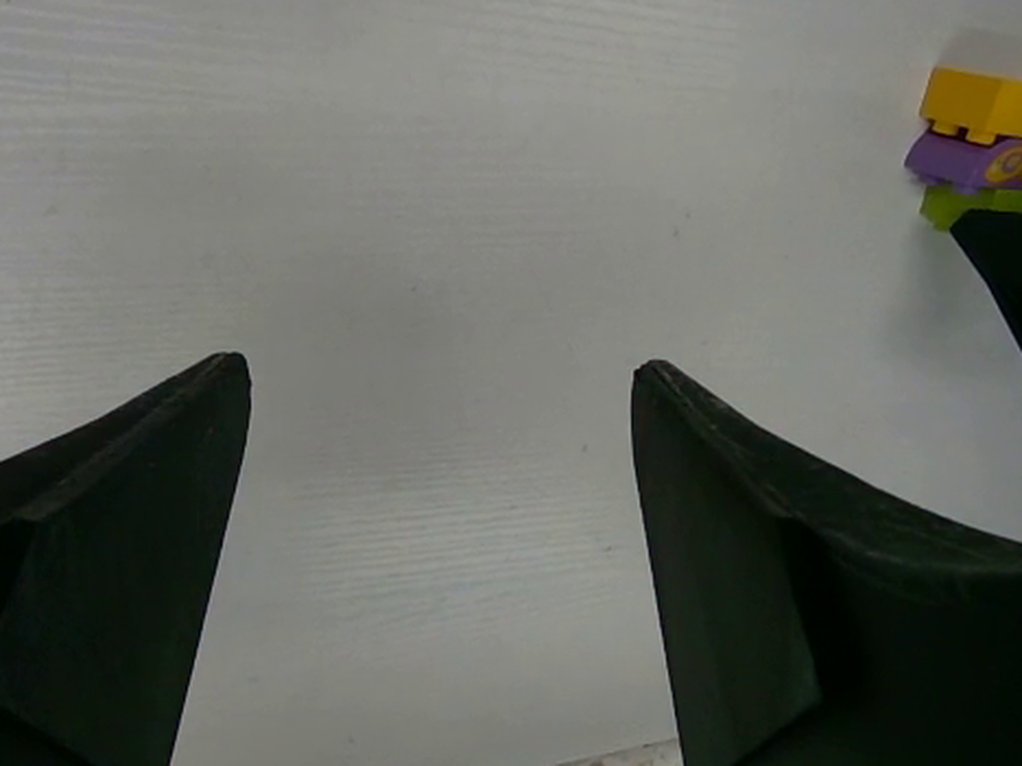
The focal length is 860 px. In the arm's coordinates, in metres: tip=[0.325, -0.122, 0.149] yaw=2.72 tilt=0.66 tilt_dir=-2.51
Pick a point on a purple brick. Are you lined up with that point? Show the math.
Purple brick: at (1014, 164)
Spot straight below the gripper: (298, 206)
Gap right in the image ≈ 0.257 m
Gap up in the image ≈ 0.006 m
Image right, in the arm's axes = (cos(yaw), sin(yaw)) = (cos(2.72), sin(2.72)) = (-0.912, 0.409)
Image up, in the arm's axes = (-sin(yaw), cos(yaw)) = (-0.409, -0.912)
Move = gap right · image right + gap up · image up = 0.257 · (-0.912, 0.409) + 0.006 · (-0.409, -0.912) = (-0.237, 0.100) m
Target = tip + move = (0.325, -0.122) + (-0.237, 0.100) = (0.088, -0.022) m
Length of the move = √((-0.237)² + 0.100²) = 0.257 m
Lined up (within 0.02 m)? 0.257 ≥ 0.02, so no
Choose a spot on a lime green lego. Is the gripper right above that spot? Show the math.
Lime green lego: at (942, 208)
Spot straight below the gripper: (298, 206)
Gap right in the image ≈ 0.250 m
Gap up in the image ≈ -0.016 m
Image right, in the arm's axes = (cos(yaw), sin(yaw)) = (cos(2.72), sin(2.72)) = (-0.912, 0.409)
Image up, in the arm's axes = (-sin(yaw), cos(yaw)) = (-0.409, -0.912)
Move = gap right · image right + gap up · image up = 0.250 · (-0.912, 0.409) + (-0.016) · (-0.409, -0.912) = (-0.221, 0.117) m
Target = tip + move = (0.325, -0.122) + (-0.221, 0.117) = (0.104, -0.005) m
Length of the move = √((-0.221)² + 0.117²) = 0.250 m
Lined up (within 0.02 m)? 0.250 ≥ 0.02, so no
